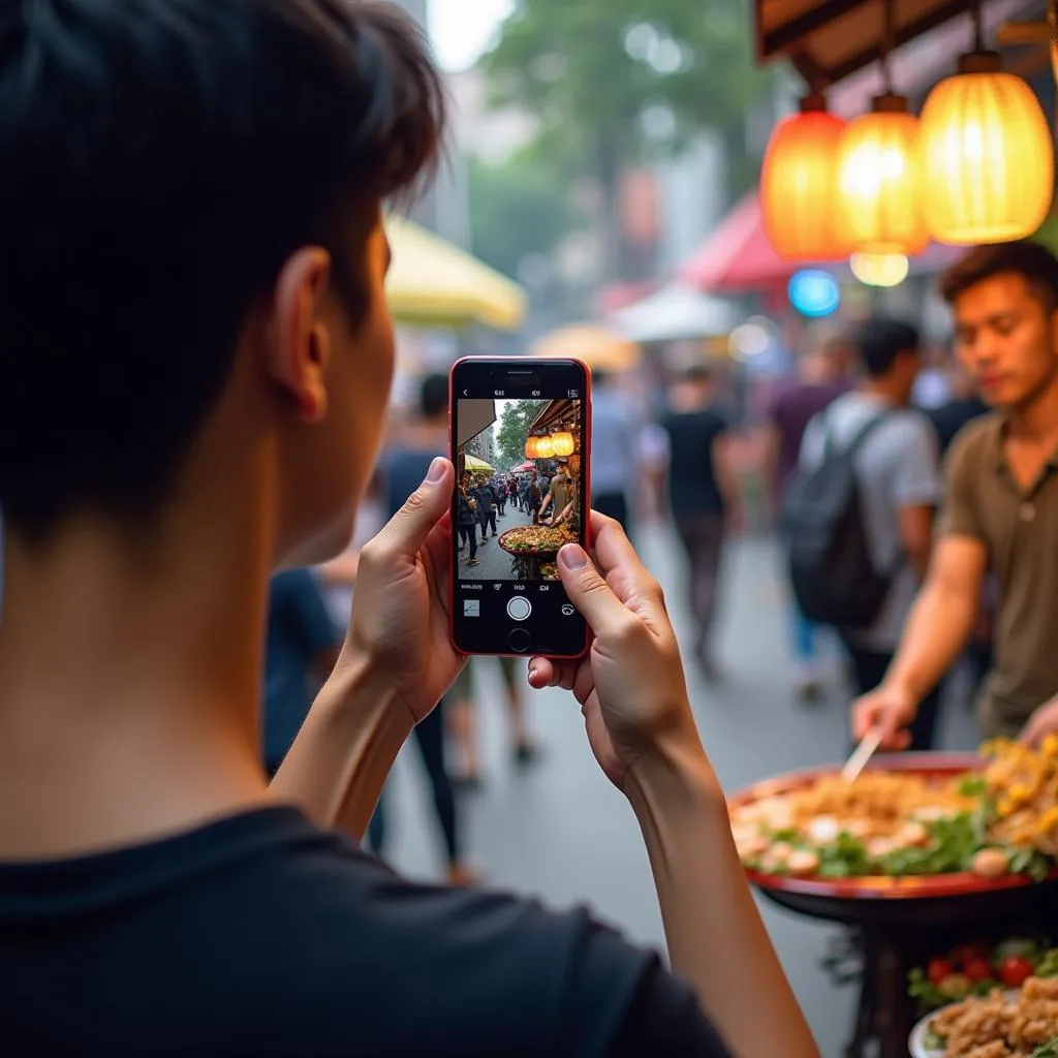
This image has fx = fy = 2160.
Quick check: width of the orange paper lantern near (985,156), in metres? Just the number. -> 0.21
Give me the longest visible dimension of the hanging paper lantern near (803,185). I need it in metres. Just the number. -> 0.29
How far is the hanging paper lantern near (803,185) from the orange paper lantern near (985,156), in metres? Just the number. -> 0.63
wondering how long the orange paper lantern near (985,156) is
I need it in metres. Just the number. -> 0.29
